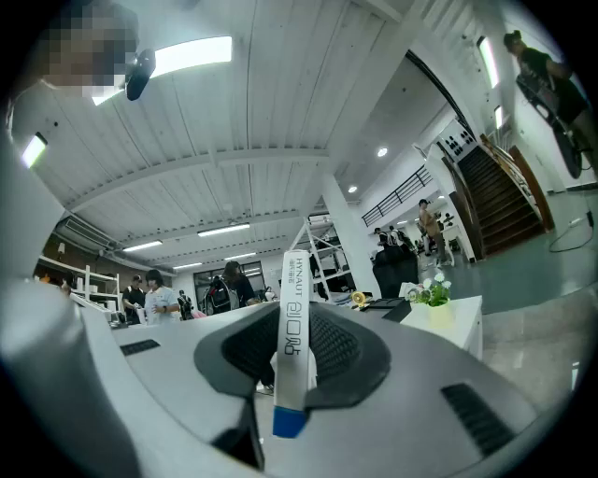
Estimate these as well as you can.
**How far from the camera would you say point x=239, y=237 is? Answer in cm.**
442.4 cm

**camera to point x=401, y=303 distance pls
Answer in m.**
0.536 m

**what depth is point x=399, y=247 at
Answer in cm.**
130.9 cm

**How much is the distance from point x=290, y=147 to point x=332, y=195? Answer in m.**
0.994 m

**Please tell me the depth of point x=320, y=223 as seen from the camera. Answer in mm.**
2342 mm

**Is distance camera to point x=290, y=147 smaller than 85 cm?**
nope

